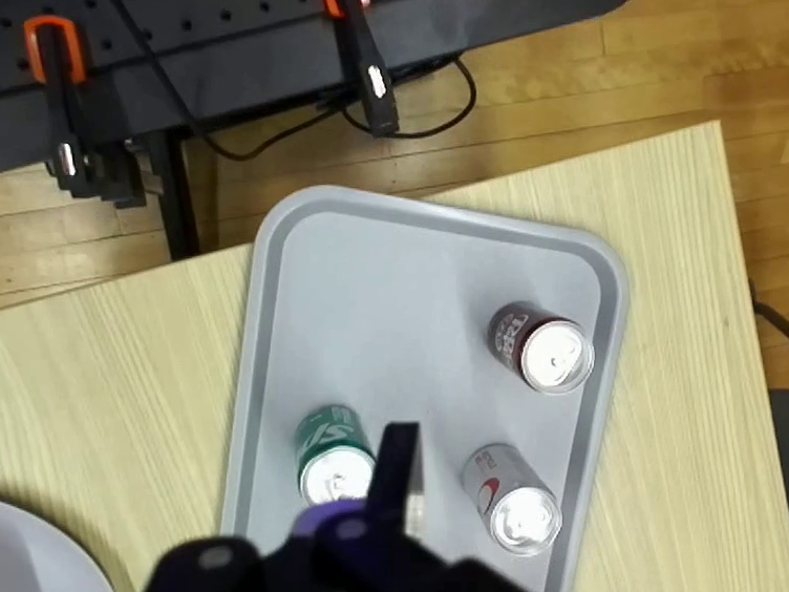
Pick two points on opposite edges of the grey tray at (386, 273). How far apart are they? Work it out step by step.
True span: about 30.3 cm
Edge pixels: (242, 357), (602, 425)
Span in the image = sqrt((602 - 242)^2 + (425 - 357)^2) = 366 px
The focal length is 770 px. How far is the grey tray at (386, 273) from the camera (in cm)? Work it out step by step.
Depth = focal length * true span / span in the image = 770 * 30.3 / 366 = 63.7 cm
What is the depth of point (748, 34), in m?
1.38
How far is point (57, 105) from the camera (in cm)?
46.3
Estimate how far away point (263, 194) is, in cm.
123.7
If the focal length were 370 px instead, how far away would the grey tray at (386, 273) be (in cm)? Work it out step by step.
Depth = focal length * true span / span in the image = 370 * 30.3 / 366 = 30.6 cm
